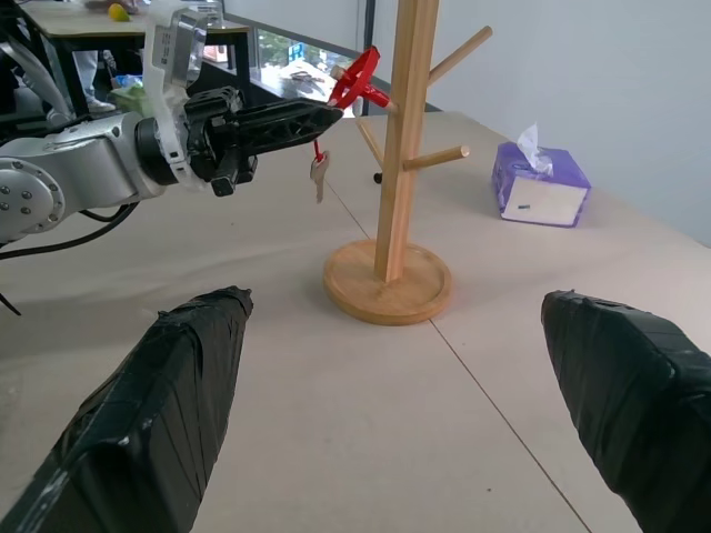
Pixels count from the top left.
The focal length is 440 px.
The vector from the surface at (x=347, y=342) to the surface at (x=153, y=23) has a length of 26.2 cm.
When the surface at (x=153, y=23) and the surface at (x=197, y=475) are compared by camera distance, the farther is the surface at (x=153, y=23).
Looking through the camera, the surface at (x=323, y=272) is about 42.9 cm away.
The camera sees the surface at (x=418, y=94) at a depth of 31.7 cm.
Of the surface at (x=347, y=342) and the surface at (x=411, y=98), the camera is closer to the surface at (x=411, y=98).
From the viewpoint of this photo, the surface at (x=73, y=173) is 29.1 cm away.
